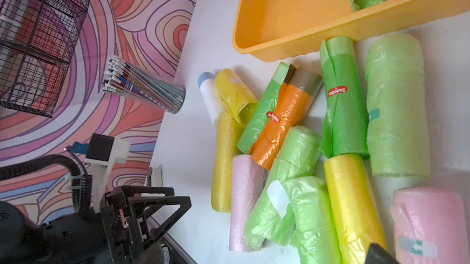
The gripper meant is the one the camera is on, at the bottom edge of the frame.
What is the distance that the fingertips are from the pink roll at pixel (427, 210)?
16.3 cm
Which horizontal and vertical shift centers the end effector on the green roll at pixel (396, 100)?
right by 12.9 cm / up by 1.2 cm
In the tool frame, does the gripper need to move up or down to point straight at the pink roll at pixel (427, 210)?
down
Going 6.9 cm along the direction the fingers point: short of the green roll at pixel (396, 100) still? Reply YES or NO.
YES
